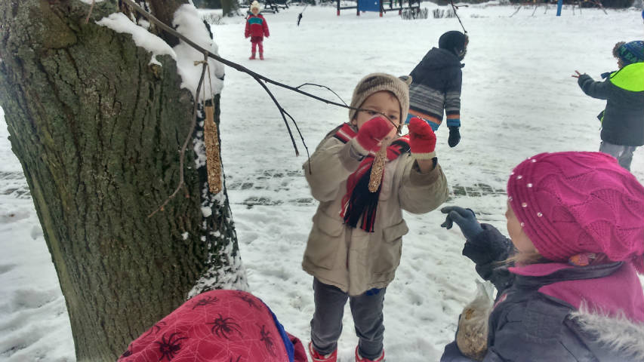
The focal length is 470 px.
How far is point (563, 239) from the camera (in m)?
1.049
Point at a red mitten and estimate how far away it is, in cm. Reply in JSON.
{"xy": [421, 139], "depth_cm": 131.5}
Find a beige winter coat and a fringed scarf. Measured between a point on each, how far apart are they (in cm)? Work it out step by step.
Beige winter coat: at (359, 245), depth ≈ 151.4 cm
Fringed scarf: at (360, 183), depth ≈ 149.8 cm
Offset in the image plane ≈ 19.9 cm
Depth offset = 151.4 − 149.8 = 1.6 cm
Distance = √(offset in the image plane² + depth offset²) = √(19.9² + 1.6²) = 20.0 cm
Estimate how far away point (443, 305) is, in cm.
215.8
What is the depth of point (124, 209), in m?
1.238
